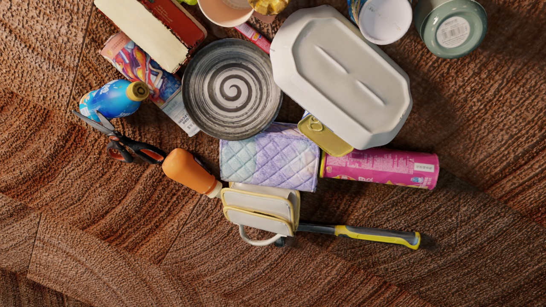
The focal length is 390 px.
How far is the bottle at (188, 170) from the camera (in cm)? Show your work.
Edges: (165, 159), (222, 187)
Physical size across the view ~ 13.6 cm
Size in the image = sqrt((222 - 165)**2 + (187 - 159)**2) = 64 px
Depth = focal length * physical size / size in the image = 390 * 13.6 / 64 = 82.9 cm
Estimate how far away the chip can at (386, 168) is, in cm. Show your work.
Edges: (320, 160), (439, 172)
Physical size across the view ~ 22.5 cm
Size in the image = sqrt((439 - 320)**2 + (172 - 160)**2) = 120 px
Depth = focal length * physical size / size in the image = 390 * 22.5 / 120 = 73.1 cm
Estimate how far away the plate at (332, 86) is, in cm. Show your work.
Edges: (281, 25), (400, 130)
Physical size across the view ~ 25.1 cm
Size in the image = sqrt((400 - 281)**2 + (130 - 25)**2) = 159 px
Depth = focal length * physical size / size in the image = 390 * 25.1 / 159 = 61.6 cm
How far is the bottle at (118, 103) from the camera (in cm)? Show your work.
Edges: (78, 106), (149, 91)
Physical size across the view ~ 12.8 cm
Size in the image = sqrt((149 - 78)**2 + (106 - 91)**2) = 73 px
Depth = focal length * physical size / size in the image = 390 * 12.8 / 73 = 68.4 cm
